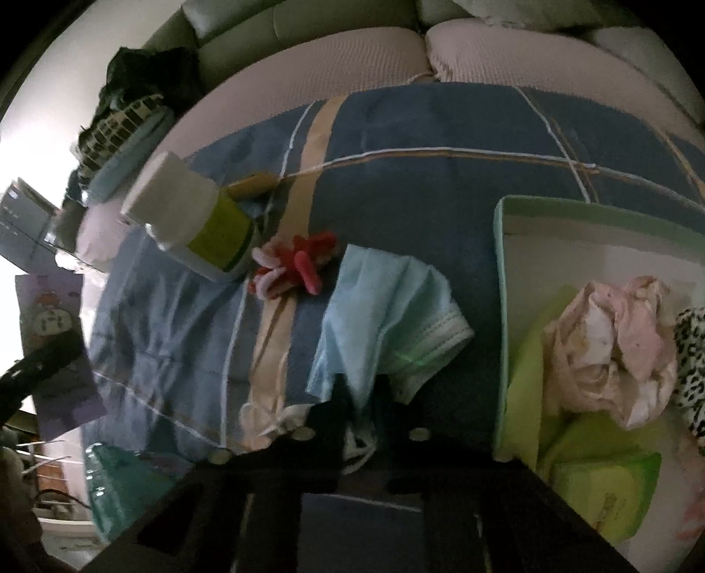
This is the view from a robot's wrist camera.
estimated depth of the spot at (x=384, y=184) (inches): 6.3
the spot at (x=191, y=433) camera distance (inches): 5.9
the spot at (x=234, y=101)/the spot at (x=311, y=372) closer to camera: spot at (x=311, y=372)
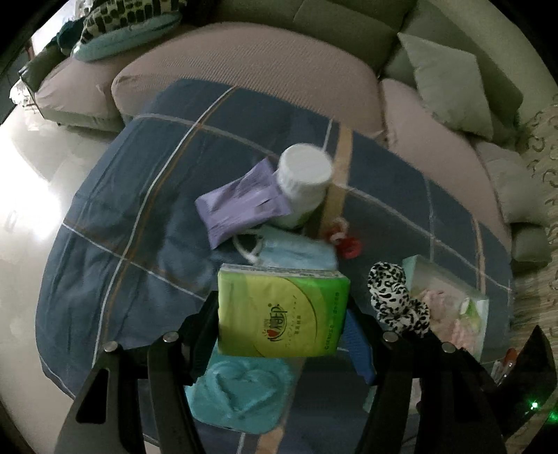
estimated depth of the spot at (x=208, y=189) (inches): 9.7
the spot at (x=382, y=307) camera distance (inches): 6.4
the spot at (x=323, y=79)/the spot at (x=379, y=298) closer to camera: spot at (x=379, y=298)
